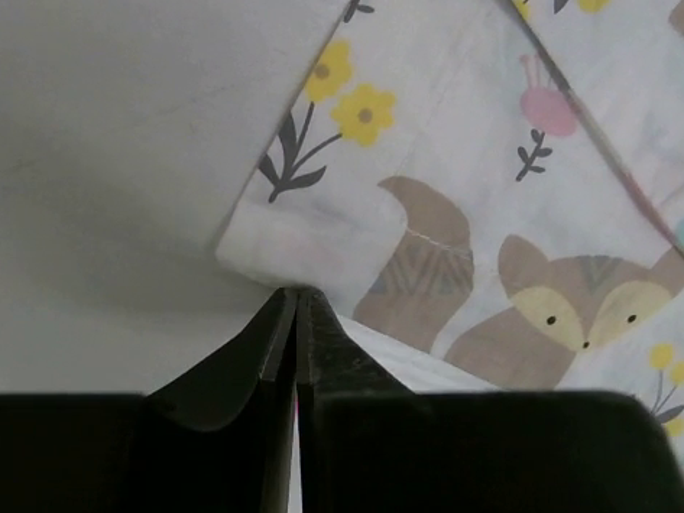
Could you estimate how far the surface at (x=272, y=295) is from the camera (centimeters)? Around 13.5 centimeters.
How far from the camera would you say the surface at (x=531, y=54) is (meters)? Looks like 0.133 meters.
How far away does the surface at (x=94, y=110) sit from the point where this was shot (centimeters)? The camera is 12.5 centimeters from the surface at (x=94, y=110).
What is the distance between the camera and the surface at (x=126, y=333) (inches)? I'd say 5.7 inches.
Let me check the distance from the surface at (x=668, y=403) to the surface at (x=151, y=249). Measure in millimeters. Looks like 160 millimeters.
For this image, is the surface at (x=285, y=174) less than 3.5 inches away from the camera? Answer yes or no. No
